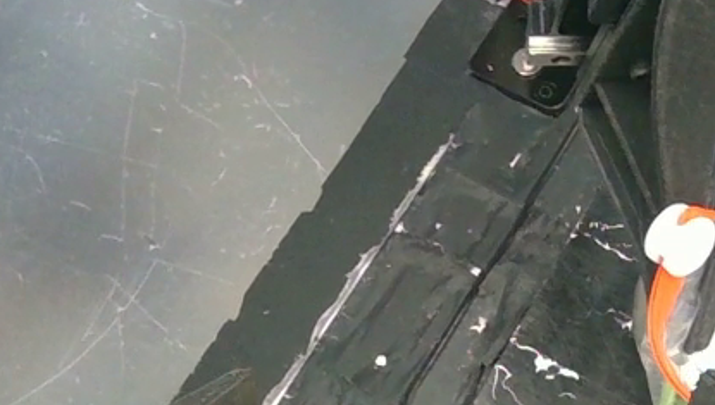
Prompt: Please tell me the depth of the point at (345, 21) as seen from the camera. Answer in m. Tell me briefly.
Response: Estimated at 0.54 metres.

Prompt: Please tell me the depth of the point at (690, 293) as seen from the camera. Answer in m. Tell me briefly.
Response: Estimated at 0.19 metres.

Prompt: Please tell me the depth of the point at (607, 218) as seen from the camera. Answer in m. Tell me briefly.
Response: Estimated at 0.44 metres.

